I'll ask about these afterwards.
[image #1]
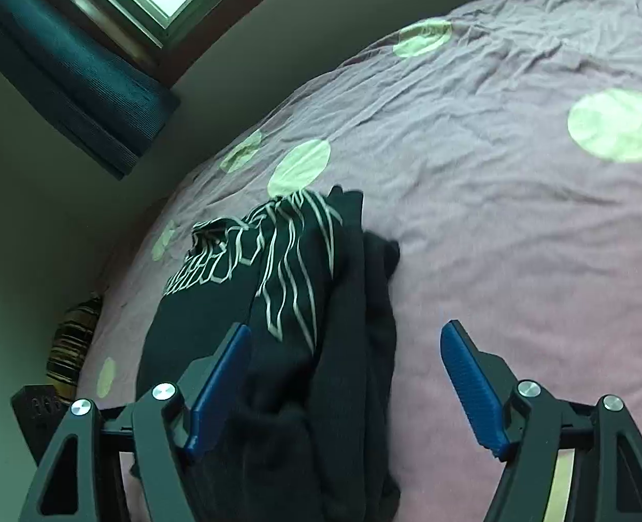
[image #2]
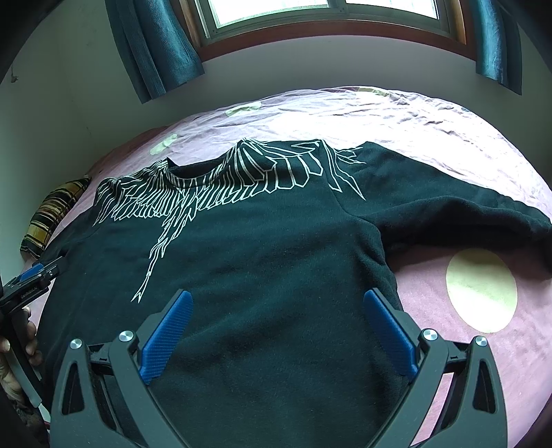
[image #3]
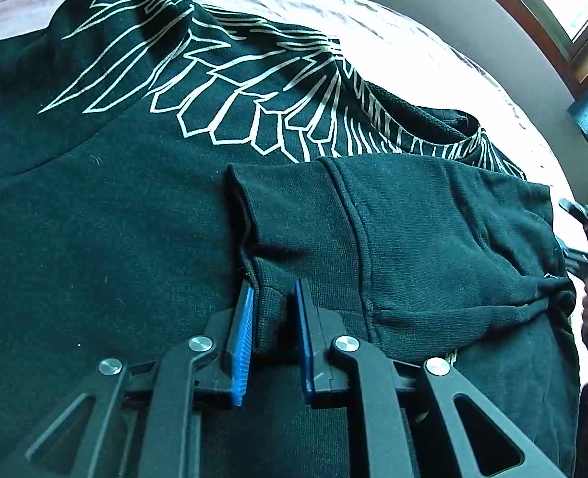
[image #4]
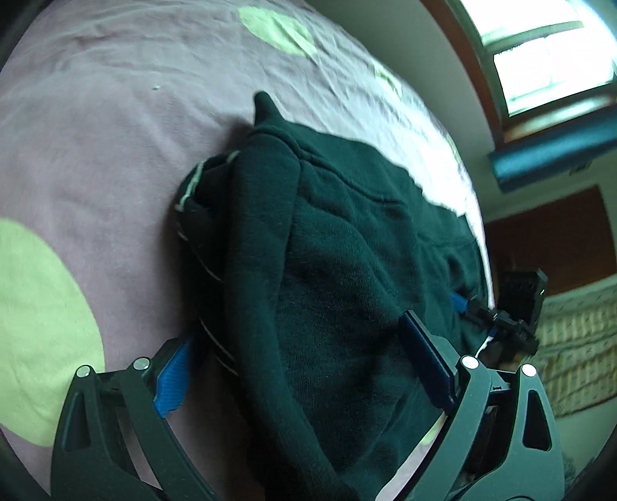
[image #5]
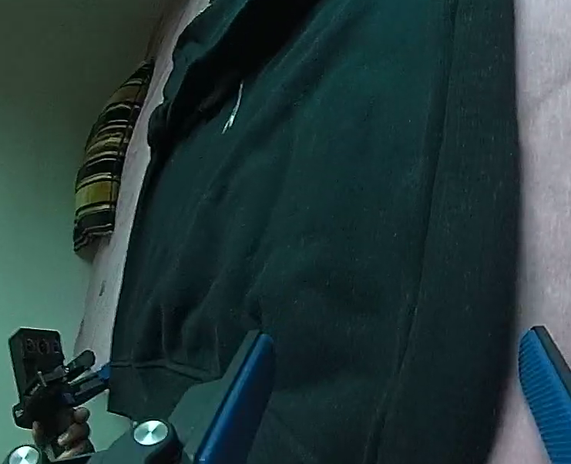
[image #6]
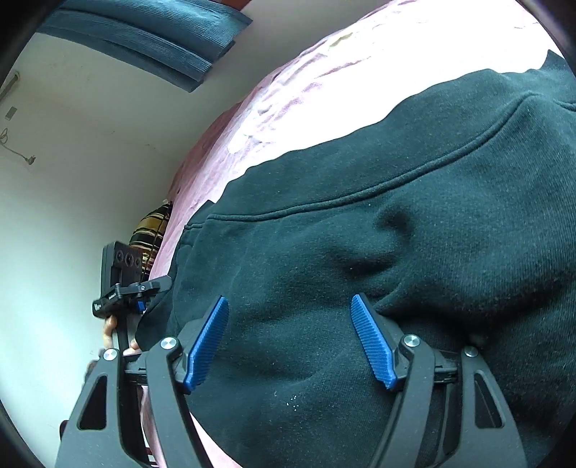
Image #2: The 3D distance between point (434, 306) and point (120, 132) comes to 1.29 m.
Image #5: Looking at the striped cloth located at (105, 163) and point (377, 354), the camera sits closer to point (377, 354).
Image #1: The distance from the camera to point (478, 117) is 0.27 m.
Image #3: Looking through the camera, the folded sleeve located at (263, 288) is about 0.12 m away.
